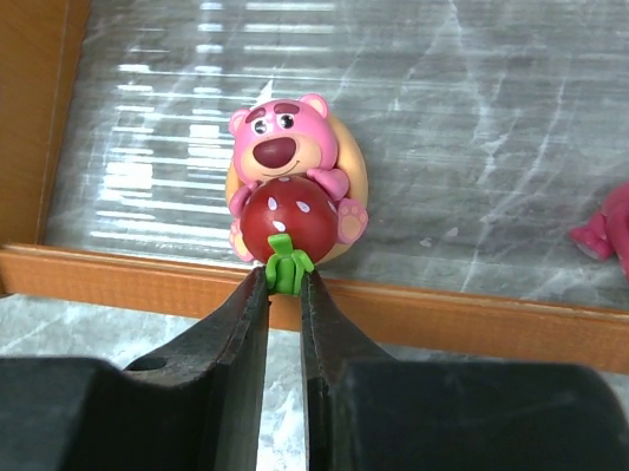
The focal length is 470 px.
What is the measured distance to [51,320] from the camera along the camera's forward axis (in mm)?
202

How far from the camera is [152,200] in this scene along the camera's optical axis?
0.666 feet

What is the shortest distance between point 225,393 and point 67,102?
194mm

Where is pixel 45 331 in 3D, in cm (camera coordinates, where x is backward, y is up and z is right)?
(-20.1, -4.2, -11.9)

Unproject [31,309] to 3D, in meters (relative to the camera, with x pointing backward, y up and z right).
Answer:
(-0.204, -0.033, -0.127)

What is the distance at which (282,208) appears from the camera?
13.5 centimetres

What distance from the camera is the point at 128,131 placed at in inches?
8.23

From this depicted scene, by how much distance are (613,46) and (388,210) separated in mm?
111

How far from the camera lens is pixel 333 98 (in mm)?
198

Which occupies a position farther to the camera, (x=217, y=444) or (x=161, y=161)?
(x=161, y=161)

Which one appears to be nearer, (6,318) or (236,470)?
(236,470)

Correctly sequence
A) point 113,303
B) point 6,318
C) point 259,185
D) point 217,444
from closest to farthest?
point 217,444 < point 259,185 < point 113,303 < point 6,318

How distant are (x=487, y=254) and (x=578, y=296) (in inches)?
1.40

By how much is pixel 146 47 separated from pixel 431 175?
144 millimetres

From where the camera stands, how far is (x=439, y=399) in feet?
0.11

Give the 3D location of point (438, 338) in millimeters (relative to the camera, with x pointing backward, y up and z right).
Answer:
(-157, -34, 41)

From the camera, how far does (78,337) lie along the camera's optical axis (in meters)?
0.20

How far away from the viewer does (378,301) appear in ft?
0.52

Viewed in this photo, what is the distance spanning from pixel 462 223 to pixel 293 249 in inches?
3.23

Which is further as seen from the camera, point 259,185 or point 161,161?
point 161,161

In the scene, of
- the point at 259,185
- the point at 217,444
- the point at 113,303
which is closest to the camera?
the point at 217,444

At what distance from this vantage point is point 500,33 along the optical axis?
19.2 centimetres

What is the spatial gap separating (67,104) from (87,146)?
2.3 centimetres
